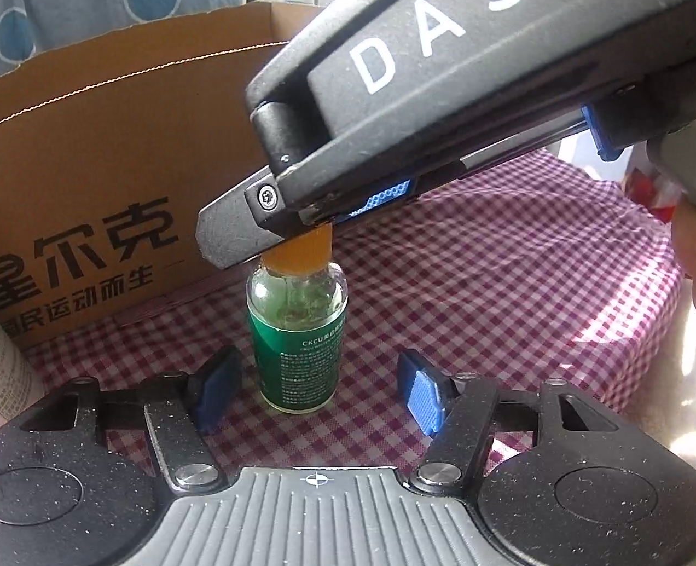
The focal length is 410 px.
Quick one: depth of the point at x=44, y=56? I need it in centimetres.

21.2 centimetres or so.

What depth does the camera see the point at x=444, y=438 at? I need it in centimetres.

I'd estimate 7.6 centimetres.

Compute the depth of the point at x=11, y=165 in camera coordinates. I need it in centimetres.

Depth: 10.4 centimetres.

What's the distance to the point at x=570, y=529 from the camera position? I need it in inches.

The camera is 1.8 inches from the point at x=570, y=529.

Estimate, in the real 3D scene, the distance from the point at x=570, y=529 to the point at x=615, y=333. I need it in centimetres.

About 16.2 centimetres, straight-line.

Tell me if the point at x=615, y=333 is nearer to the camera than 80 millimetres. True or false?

False

